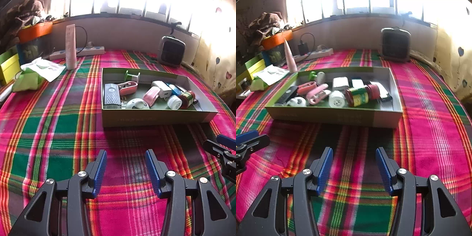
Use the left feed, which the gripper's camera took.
the surface at (127, 59) depth value (cm) ... 40
the green tray at (154, 119) depth from viewpoint (cm) ... 16
distant one of the surface at (104, 75), the plaid-covered bench at (56, 127) ... surface at (104, 75)
